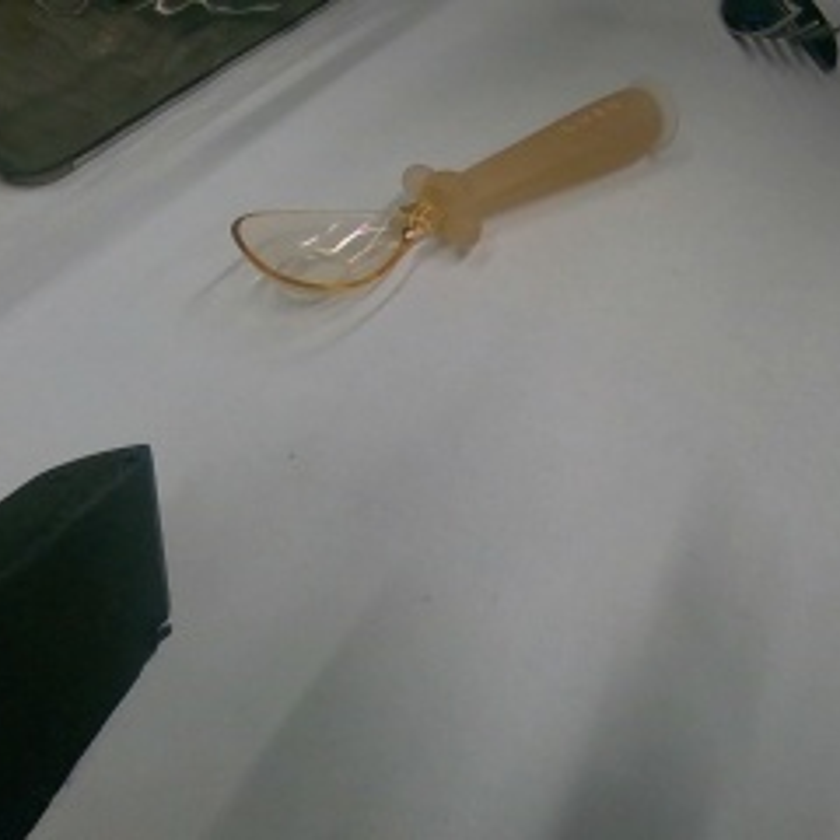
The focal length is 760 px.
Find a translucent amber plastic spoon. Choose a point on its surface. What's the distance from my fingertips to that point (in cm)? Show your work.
Where the fingertips would meet: pixel (526, 470), depth ≈ 11.4 cm
Translucent amber plastic spoon: pixel (323, 253), depth ≈ 18.4 cm
Ahead = object depth - fingertip depth = 18.4 - 11.4 = 7.0 cm
Right of the fingertips ≈ -4.3 cm
Down from the fingertips ≈ -4.8 cm
Straight-line distance = sqrt(ahead^2 + right^2 + down^2) = sqrt(7.0^2 + (-4.3)^2 + (-4.8)^2) = 9.5 cm
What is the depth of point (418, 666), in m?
0.125
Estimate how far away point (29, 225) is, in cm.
18.4
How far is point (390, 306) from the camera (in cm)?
17.5
